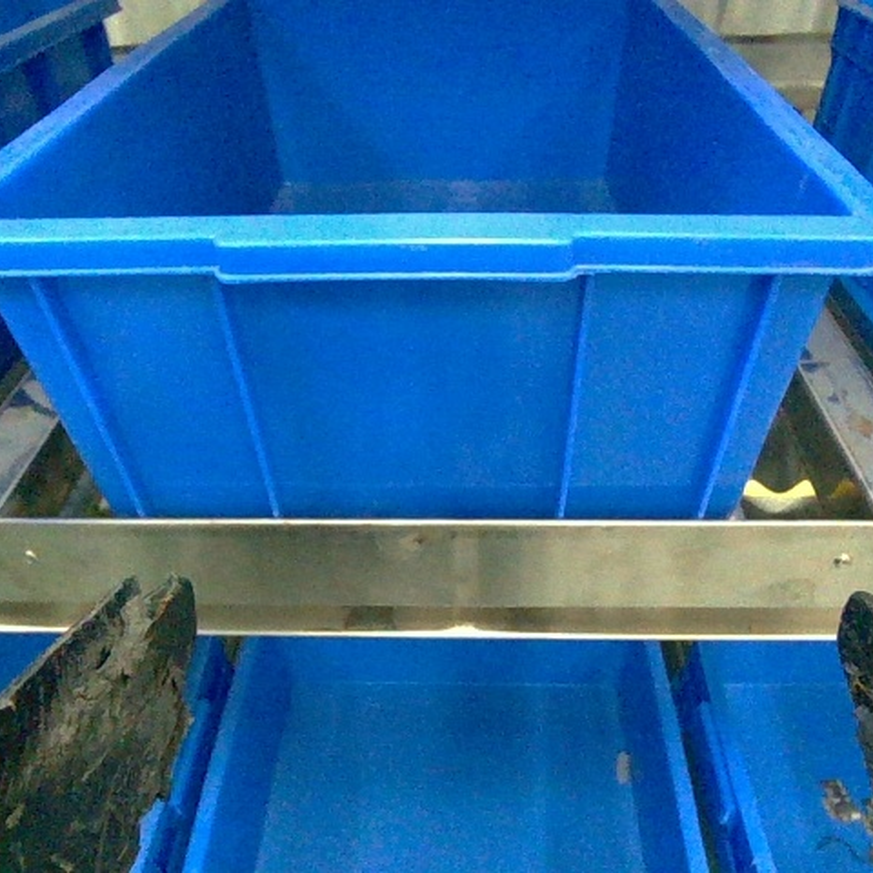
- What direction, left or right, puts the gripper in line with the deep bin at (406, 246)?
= left
